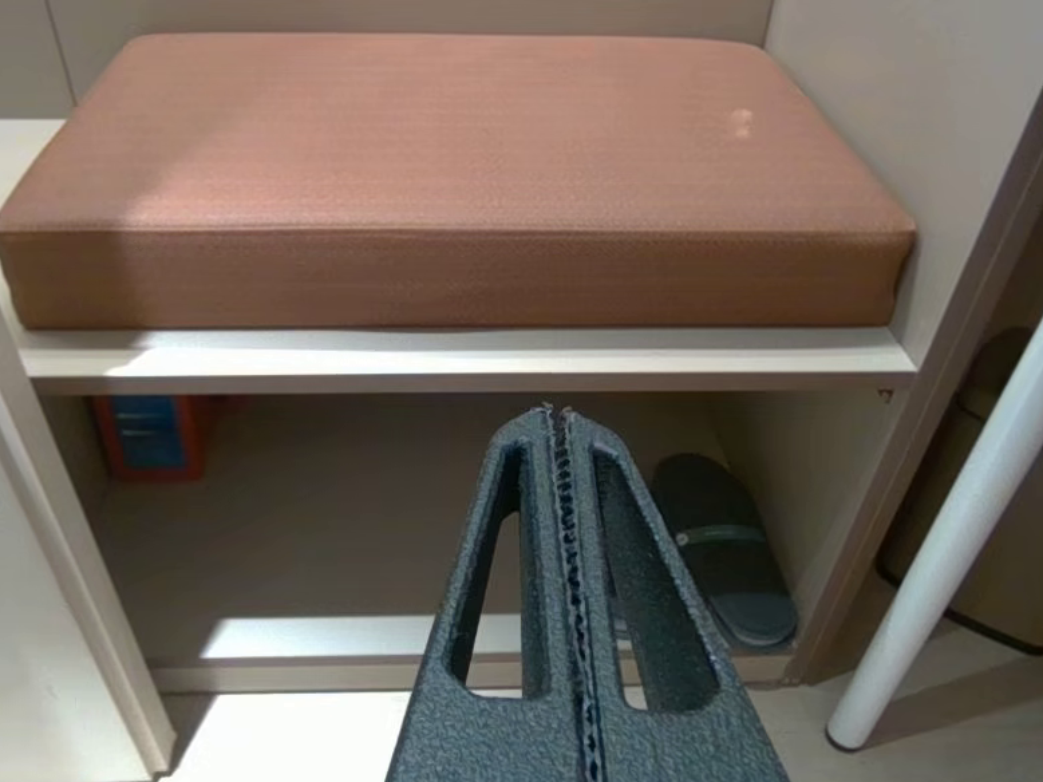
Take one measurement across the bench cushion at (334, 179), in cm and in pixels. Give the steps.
Physical span: about 66.9 cm
Opposite edges: (20, 181), (874, 178)
Span in the image = sqrt((874 - 20)^2 + (181 - 178)^2) = 854 px
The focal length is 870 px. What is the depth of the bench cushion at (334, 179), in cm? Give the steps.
Distance from the camera = focal length * physical span / span in the image = 870 * 66.9 / 854 = 68.2 cm
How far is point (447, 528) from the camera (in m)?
1.008
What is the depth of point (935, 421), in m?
0.686
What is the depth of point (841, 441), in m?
0.784
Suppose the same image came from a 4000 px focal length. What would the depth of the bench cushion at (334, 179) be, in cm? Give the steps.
Distance from the camera = focal length * physical span / span in the image = 4000 * 66.9 / 854 = 313.3 cm
